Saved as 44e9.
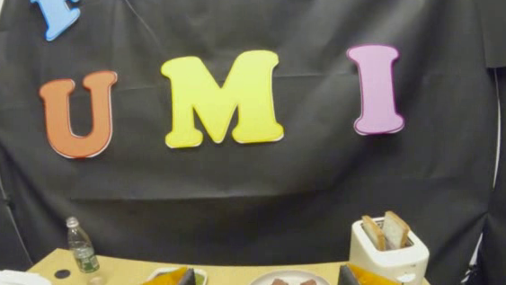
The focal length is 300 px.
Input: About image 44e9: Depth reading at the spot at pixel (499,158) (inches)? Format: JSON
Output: {"answer_in": 28.5}
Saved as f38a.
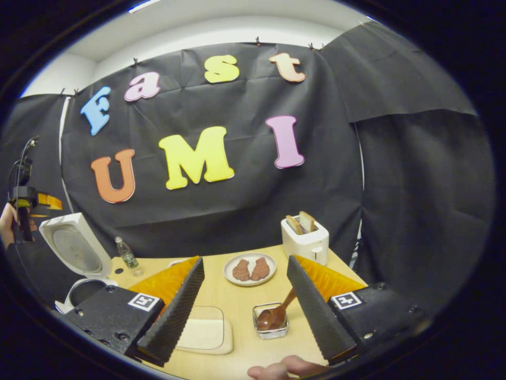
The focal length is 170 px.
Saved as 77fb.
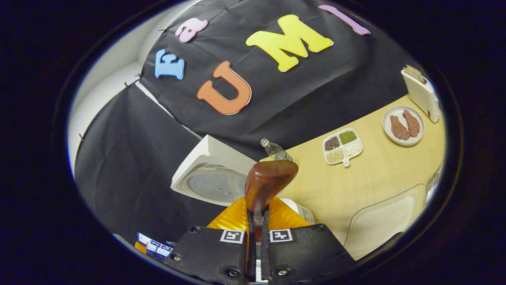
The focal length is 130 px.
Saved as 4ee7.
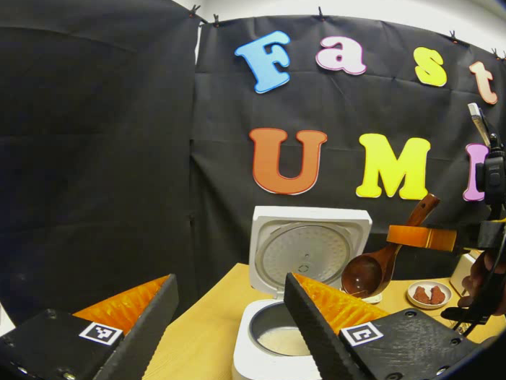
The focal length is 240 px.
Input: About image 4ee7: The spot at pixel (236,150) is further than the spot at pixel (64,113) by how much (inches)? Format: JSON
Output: {"answer_in": 19.5}
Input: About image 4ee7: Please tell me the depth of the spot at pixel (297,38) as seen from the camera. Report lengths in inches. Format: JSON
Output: {"answer_in": 32.8}
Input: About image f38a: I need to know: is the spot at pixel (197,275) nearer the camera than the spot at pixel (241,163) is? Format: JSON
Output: {"answer": true}
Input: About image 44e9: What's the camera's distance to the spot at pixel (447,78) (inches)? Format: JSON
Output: {"answer_in": 30.2}
